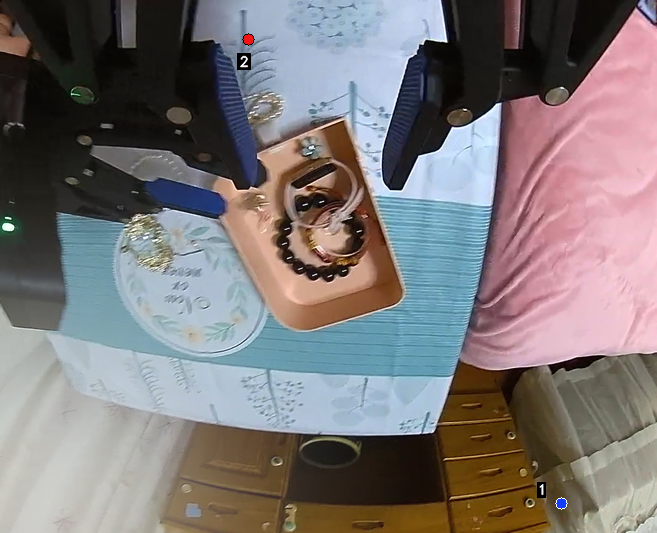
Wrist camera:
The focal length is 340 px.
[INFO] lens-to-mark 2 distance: 25.3 cm
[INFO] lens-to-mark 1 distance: 71.7 cm
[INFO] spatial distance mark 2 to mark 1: 140.4 cm
